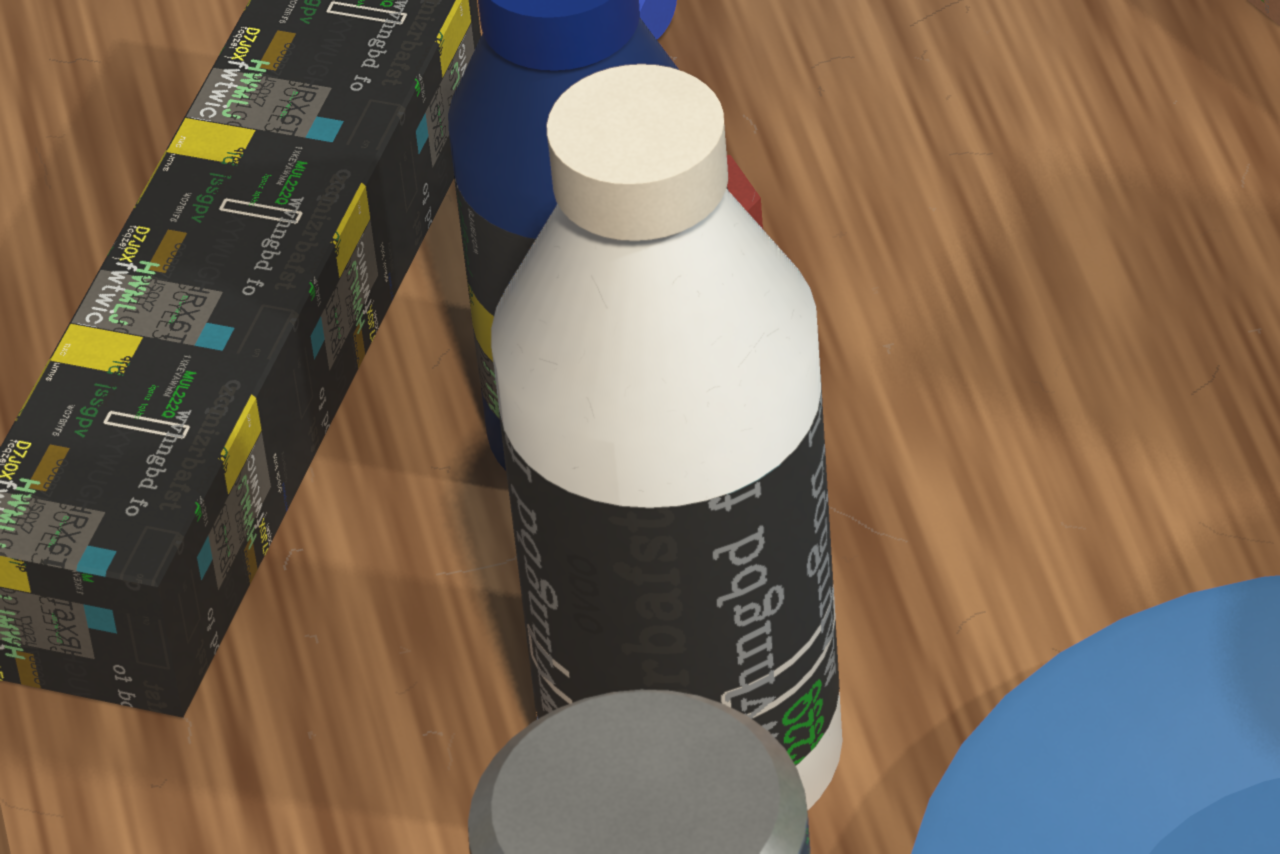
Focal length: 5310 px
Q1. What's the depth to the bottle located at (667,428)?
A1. approx. 911mm

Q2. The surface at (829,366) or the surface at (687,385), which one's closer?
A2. the surface at (687,385)

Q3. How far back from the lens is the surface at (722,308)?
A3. approx. 908mm

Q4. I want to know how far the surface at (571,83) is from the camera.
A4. approx. 988mm

